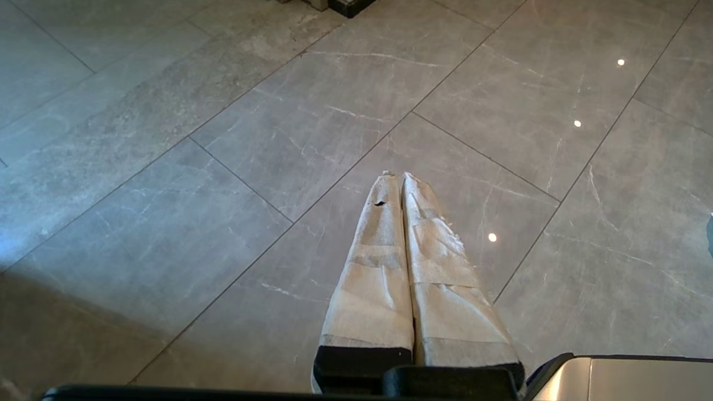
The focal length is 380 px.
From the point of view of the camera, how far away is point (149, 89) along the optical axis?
103.5cm

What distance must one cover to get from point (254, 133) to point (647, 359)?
0.862 metres

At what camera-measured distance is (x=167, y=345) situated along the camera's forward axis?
2.284 ft

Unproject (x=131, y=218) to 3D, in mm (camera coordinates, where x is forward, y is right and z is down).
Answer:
(832, -493, 40)

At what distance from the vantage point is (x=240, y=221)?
0.821 m

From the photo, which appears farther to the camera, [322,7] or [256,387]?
[322,7]

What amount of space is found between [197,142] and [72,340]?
0.484 m

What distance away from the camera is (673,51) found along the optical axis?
1.076 meters

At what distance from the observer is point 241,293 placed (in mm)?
741

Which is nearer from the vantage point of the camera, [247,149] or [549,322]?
[549,322]

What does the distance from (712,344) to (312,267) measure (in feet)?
2.495

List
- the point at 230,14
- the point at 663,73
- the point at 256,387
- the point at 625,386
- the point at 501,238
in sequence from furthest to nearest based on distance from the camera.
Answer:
the point at 230,14 > the point at 663,73 > the point at 501,238 > the point at 256,387 > the point at 625,386

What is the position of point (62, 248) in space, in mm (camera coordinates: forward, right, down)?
(800, -620, 101)

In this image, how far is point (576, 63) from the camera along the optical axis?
1.055 m

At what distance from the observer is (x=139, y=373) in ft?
2.213

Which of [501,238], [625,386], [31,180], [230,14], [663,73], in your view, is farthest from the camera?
[230,14]

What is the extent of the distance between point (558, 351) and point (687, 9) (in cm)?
119.5

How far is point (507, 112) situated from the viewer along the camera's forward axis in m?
0.968

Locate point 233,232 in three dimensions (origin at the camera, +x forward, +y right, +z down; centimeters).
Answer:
(80.9, -26.4, 6.7)

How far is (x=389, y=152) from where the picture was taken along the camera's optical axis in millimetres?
911

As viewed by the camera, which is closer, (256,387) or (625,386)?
(625,386)

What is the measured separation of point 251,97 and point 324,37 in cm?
30.2

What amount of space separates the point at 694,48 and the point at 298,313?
4.346ft
